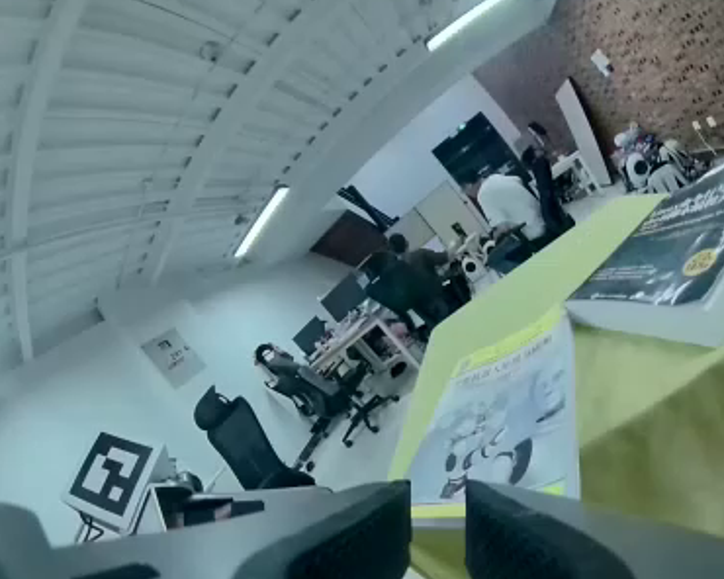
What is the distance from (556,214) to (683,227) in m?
2.167

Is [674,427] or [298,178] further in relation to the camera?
[298,178]

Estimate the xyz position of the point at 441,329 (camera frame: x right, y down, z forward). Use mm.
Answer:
(210, 105, 767)

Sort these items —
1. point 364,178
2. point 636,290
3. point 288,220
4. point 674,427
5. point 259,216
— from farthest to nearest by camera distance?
1. point 364,178
2. point 288,220
3. point 259,216
4. point 636,290
5. point 674,427

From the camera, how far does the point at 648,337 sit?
0.614ft

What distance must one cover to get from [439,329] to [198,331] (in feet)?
11.640

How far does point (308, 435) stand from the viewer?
3.537 meters

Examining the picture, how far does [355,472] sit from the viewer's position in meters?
2.221

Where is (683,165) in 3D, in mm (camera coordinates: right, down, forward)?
(2893, -1378, 1740)

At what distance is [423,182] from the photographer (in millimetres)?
7736

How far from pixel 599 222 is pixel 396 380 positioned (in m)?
2.982

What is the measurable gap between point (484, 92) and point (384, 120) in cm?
535.6

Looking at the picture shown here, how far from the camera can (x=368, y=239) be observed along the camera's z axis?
21.638 feet

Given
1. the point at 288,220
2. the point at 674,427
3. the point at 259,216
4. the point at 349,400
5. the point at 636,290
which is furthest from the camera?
the point at 288,220

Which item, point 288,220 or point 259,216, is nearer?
point 259,216

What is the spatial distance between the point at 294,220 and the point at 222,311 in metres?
1.844

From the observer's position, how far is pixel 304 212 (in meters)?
4.846

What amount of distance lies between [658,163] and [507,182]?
4.013 ft

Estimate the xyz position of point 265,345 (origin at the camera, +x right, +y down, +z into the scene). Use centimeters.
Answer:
(-89.2, 48.6, 269.9)

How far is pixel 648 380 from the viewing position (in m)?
0.156

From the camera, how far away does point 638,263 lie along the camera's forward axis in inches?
9.17

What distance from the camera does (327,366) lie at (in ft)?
10.625
